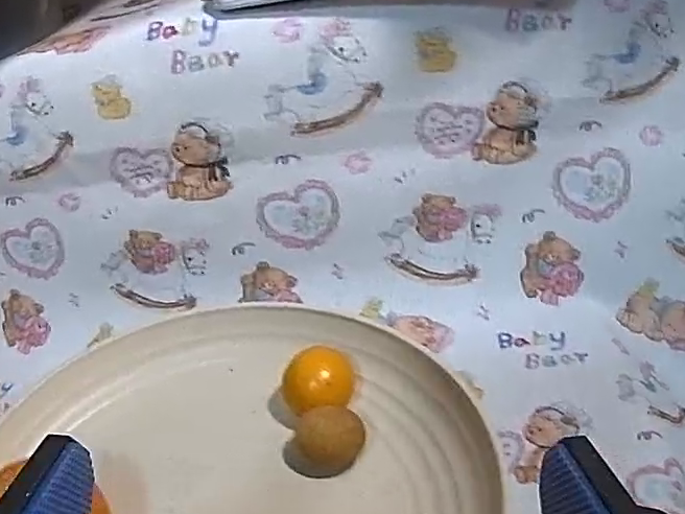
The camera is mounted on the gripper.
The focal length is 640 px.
Does the small round brown fruit at (331, 431) measure wider than 10 mm? -> yes
Left or right: which way does the small round brown fruit at (331, 431) travel to reach the plate at (174, 409) in this shot? -> left
